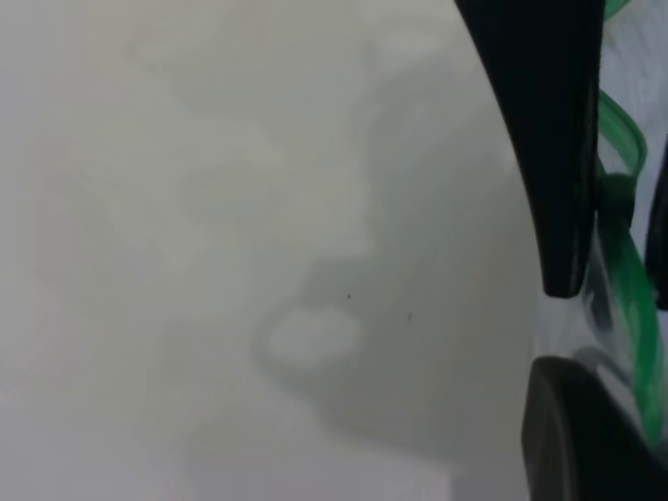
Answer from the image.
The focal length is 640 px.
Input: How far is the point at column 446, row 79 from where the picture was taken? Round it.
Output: about 15 inches
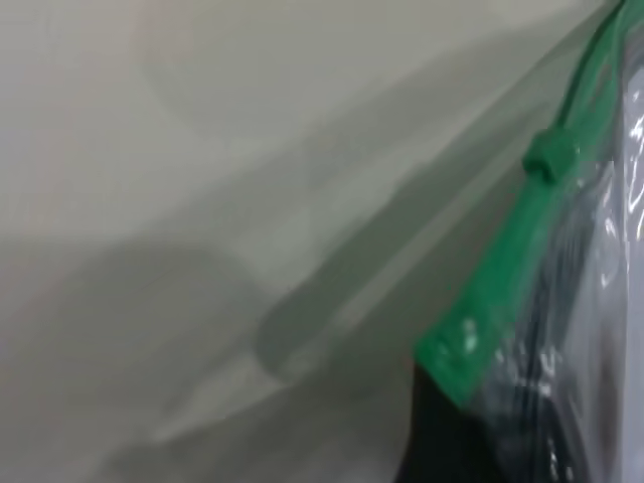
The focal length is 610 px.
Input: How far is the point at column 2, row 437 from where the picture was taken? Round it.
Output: about 5 inches
